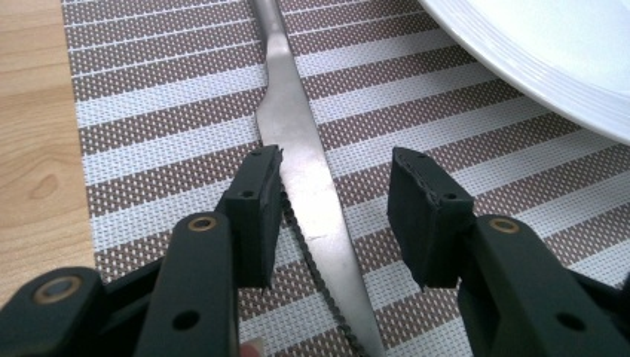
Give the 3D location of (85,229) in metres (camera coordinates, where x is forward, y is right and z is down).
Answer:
(0.100, -0.072, 0.016)

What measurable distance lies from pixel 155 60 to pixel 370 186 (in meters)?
0.098

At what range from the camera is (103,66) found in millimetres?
123

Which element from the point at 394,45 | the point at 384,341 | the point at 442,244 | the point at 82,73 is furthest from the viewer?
the point at 394,45

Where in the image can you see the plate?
(549, 67)

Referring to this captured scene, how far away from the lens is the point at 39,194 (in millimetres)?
103

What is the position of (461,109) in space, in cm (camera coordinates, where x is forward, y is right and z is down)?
(13.5, 6.1, -2.9)

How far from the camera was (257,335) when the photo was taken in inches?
3.72

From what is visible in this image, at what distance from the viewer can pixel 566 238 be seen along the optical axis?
118mm

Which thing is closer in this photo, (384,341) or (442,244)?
(442,244)

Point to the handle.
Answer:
(266, 14)

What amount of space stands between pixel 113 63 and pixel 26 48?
3.3 cm

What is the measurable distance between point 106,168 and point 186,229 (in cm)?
6.0

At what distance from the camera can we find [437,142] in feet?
0.418

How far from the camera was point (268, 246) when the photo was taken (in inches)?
3.13

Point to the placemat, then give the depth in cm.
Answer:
(149, 112), 11.8 cm

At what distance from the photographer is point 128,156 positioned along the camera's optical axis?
0.364 feet

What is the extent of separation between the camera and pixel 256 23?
14.0 centimetres

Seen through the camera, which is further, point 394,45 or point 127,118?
point 394,45
